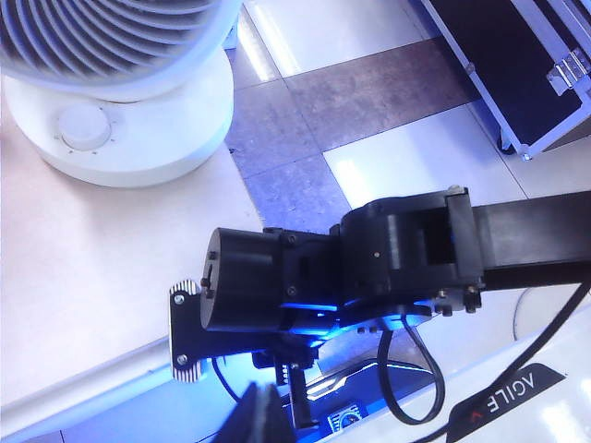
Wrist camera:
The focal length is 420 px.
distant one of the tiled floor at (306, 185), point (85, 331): the tiled floor at (306, 185)
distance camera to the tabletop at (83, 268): 0.38 m
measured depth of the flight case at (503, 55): 1.34 m
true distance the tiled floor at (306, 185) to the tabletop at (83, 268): 0.96 m
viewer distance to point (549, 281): 0.21 m
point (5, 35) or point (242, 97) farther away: point (242, 97)
